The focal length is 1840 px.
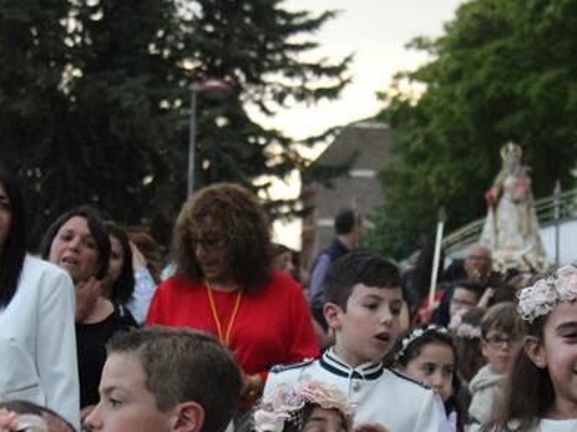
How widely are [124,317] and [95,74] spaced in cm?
4065

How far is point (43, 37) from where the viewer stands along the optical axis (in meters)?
48.8

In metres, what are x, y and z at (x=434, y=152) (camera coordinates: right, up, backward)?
(5.56, 2.42, -69.83)

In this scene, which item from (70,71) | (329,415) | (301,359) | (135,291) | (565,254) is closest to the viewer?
(329,415)

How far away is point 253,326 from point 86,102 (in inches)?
1616

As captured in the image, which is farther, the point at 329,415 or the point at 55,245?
the point at 55,245

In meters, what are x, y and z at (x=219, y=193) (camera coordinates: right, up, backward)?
(-0.32, 0.10, -8.54)

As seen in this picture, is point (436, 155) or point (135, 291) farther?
point (436, 155)

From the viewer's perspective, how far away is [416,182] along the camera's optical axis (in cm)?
7091

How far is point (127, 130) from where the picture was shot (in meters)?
48.7

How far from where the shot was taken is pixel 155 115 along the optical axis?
4905 cm

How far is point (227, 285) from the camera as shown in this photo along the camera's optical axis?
8481 millimetres

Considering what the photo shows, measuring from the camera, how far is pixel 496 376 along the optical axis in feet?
32.1

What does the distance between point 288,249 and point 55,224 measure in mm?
7411

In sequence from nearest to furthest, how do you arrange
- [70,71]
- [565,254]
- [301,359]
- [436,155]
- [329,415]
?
[329,415]
[301,359]
[70,71]
[565,254]
[436,155]

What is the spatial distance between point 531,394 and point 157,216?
4333 centimetres

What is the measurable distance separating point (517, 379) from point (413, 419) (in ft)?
3.04

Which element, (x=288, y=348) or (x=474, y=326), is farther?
(x=474, y=326)

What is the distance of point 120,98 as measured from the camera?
48.5 meters

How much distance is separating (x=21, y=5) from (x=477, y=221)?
21.3 m

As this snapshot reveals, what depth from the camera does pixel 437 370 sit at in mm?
9540

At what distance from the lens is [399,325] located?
25.1 feet

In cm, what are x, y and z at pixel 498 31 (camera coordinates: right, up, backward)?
(791, 697, -6918)
